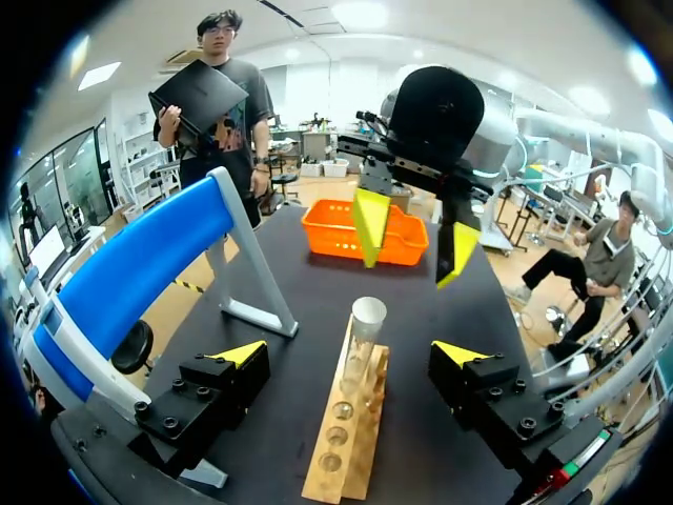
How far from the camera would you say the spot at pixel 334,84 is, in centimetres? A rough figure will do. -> 380 cm.
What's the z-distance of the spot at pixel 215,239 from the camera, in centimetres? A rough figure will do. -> 22 cm.
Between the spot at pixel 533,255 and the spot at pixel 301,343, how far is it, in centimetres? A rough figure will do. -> 289 cm.
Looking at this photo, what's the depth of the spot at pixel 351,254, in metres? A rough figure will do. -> 0.53 m.
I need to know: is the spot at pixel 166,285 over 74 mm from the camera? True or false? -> True.
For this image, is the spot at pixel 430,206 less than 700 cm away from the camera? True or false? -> True.
